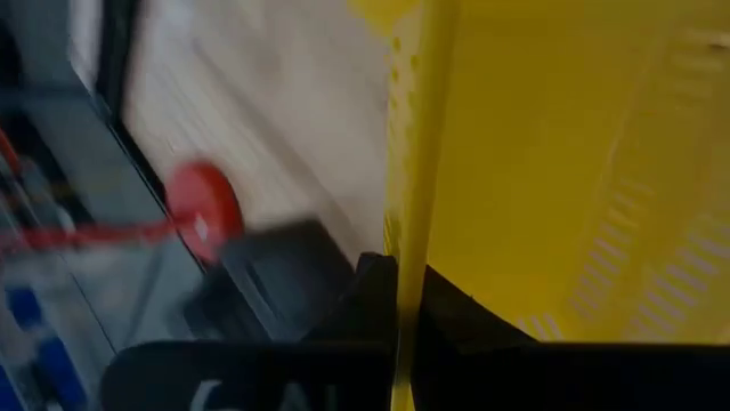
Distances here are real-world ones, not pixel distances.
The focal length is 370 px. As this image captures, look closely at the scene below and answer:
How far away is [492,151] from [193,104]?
0.423 meters

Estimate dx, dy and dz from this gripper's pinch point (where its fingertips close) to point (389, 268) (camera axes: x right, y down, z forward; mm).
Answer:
(-5, -4, -17)

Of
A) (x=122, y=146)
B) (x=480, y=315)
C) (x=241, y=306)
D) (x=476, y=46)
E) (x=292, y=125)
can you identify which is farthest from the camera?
(x=122, y=146)

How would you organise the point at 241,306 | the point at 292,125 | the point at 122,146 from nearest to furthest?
the point at 292,125 → the point at 241,306 → the point at 122,146

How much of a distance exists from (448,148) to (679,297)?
0.579ft

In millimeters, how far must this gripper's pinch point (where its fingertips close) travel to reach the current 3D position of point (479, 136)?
111

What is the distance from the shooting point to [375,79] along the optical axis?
0.317 m

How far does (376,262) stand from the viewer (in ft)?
0.323

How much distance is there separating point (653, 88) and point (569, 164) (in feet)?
0.205

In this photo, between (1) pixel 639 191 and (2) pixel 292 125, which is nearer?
(1) pixel 639 191

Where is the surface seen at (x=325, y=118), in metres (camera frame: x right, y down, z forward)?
(-0.041, -0.088, 0.360)

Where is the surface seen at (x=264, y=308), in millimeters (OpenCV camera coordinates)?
(-85, 82, 304)

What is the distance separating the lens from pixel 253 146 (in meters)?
0.432

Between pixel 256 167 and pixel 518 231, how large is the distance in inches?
12.69

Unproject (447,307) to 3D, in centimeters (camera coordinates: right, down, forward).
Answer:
(1.5, 1.9, 7.1)

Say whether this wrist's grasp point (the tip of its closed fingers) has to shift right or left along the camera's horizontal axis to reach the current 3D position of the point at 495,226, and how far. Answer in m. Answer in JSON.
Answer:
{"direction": "right", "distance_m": 0.063}

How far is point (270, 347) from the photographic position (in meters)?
0.035

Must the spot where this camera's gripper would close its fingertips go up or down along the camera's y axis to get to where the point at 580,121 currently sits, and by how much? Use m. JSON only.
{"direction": "up", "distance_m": 0.067}

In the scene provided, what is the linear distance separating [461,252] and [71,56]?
772 mm

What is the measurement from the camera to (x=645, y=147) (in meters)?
0.215

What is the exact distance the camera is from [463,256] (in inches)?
8.41

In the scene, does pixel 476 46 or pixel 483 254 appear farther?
pixel 483 254

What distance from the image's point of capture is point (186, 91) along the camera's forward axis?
0.481 meters

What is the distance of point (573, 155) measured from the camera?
0.680 ft

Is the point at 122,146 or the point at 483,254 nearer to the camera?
the point at 483,254

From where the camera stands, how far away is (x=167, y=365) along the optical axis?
0.035 meters

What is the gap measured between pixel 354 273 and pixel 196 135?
291 mm
